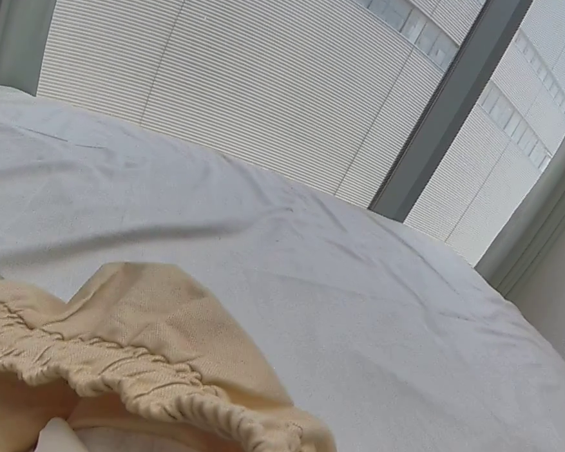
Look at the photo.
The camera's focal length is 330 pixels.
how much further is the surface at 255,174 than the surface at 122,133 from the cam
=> It's 6.0 inches deeper.
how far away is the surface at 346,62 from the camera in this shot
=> That's 46.5 inches.
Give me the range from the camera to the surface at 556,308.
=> 58.6 inches or so.
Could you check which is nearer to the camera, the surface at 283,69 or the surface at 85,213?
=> Going with the surface at 85,213.
